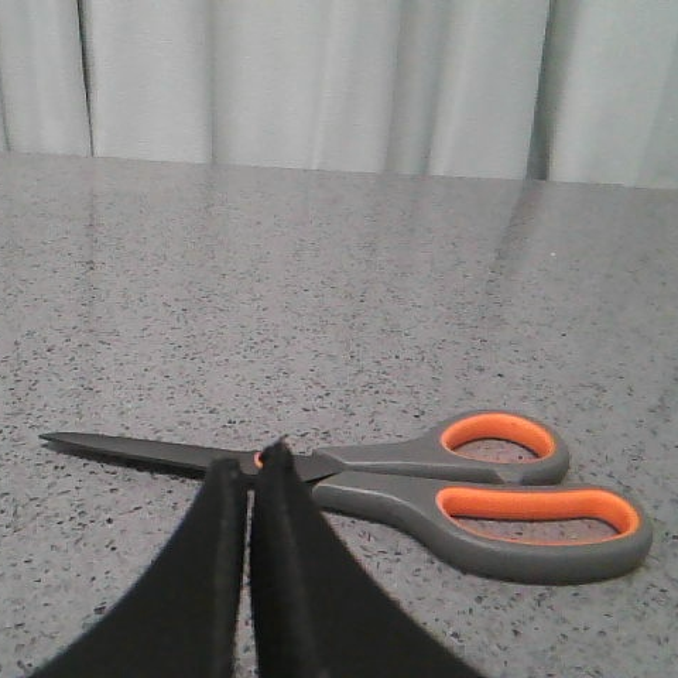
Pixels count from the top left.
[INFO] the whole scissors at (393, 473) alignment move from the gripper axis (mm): right by 50, then down by 64
